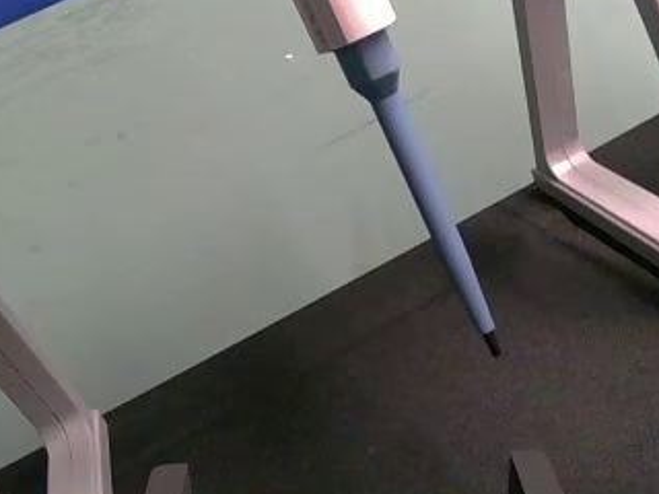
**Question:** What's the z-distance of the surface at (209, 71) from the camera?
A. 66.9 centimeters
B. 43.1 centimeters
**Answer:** A

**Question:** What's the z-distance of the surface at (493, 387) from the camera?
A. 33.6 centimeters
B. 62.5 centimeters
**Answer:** A

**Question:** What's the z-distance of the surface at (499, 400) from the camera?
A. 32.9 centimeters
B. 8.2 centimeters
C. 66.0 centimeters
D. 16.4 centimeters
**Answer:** A

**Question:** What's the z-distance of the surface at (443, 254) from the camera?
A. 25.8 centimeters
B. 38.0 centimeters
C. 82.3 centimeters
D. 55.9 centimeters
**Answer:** A

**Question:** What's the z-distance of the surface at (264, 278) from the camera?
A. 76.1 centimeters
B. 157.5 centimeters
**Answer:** A

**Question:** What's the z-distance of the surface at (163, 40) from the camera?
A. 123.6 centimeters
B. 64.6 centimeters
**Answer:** B

